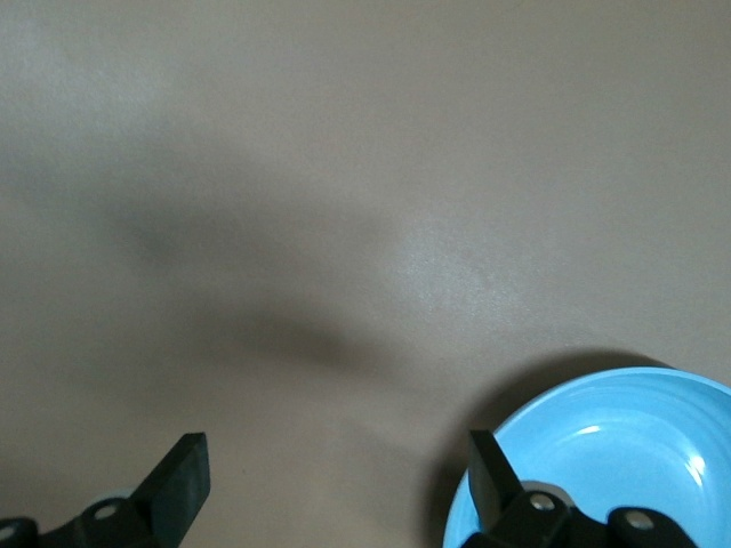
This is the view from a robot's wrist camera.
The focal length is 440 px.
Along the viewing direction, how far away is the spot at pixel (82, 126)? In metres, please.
~0.220 m
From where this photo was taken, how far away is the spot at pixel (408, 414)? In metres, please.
~0.238 m
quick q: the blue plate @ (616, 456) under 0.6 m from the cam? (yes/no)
yes
